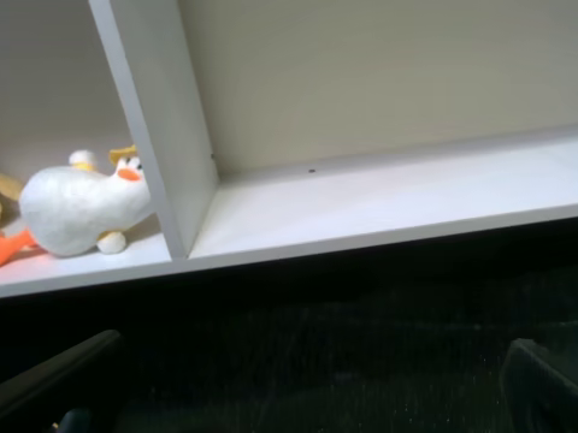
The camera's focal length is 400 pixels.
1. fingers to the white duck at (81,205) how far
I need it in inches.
11.4 inches.
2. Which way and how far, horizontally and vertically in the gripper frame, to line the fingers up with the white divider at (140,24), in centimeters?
You'd move 13.3 centimeters to the left and 6.4 centimeters up.
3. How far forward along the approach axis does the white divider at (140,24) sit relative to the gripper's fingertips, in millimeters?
243 millimeters.
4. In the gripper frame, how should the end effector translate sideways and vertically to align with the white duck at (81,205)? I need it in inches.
To center the white duck at (81,205) on the tool axis, the gripper moves 7.6 inches to the left and 2.5 inches down.
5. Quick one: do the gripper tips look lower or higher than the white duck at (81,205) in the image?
In the image, the gripper tips appear lower than the white duck at (81,205).
